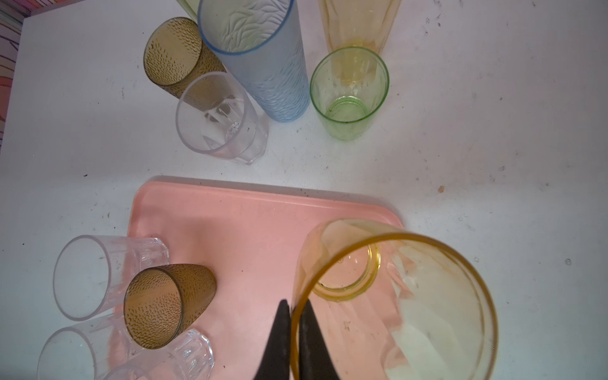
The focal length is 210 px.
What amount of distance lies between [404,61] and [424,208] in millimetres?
175

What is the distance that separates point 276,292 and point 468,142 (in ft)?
0.925

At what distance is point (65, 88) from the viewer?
1.356 ft

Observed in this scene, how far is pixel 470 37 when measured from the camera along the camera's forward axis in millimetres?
256

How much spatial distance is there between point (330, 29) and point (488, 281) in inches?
11.37

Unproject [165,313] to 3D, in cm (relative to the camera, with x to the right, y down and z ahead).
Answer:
(-15.2, 14.1, 25.6)

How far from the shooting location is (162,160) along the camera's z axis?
13.30 inches

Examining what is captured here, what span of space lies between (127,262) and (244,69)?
0.231m

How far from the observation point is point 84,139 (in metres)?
0.383

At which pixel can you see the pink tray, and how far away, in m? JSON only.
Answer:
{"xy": [230, 230], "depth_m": 0.293}

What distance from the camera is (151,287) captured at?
0.251 meters

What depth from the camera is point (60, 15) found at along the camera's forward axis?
44.6 centimetres

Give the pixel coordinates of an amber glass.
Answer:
(394, 296)

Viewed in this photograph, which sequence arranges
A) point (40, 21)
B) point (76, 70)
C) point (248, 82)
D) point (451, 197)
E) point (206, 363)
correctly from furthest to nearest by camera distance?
point (40, 21)
point (76, 70)
point (206, 363)
point (451, 197)
point (248, 82)

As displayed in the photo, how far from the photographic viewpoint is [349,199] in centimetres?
26.4

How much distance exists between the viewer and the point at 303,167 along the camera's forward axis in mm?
283

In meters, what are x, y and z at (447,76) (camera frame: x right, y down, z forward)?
(0.189, -0.128, 0.256)

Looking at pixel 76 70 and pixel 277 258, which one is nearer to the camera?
pixel 277 258
